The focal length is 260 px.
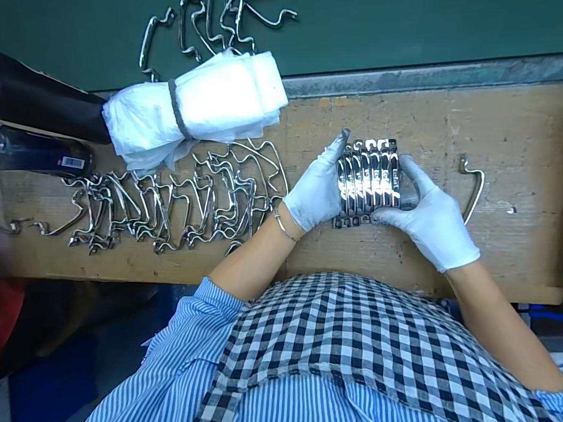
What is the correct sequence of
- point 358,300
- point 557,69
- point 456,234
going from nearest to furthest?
1. point 358,300
2. point 456,234
3. point 557,69

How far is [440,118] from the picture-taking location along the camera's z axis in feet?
1.31

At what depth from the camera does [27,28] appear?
66.5cm

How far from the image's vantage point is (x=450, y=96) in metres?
0.40

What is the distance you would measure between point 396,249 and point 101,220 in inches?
20.46

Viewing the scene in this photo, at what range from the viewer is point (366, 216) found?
41.4 cm

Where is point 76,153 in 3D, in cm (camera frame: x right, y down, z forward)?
(-35.1, -9.8, 45.3)

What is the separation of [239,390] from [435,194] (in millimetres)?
303

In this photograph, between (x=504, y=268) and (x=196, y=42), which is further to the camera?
(x=196, y=42)

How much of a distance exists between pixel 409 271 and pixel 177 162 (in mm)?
421

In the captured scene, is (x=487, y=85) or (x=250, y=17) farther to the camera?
(x=250, y=17)

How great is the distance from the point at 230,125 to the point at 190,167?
10.5cm

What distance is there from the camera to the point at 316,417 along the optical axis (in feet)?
0.58

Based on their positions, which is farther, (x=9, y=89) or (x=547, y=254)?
(x=547, y=254)

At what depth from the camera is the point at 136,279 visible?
0.49m

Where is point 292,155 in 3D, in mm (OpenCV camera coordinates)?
(18, -92, 437)

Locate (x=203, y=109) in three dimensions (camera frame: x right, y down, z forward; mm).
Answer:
(-123, -159, 416)

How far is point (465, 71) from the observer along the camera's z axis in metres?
0.39

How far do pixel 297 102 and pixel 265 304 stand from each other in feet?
1.05

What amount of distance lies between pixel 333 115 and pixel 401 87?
109 millimetres

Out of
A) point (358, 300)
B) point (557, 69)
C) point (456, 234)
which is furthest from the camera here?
point (557, 69)

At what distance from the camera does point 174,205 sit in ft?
1.55

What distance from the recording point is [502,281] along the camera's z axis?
1.268ft
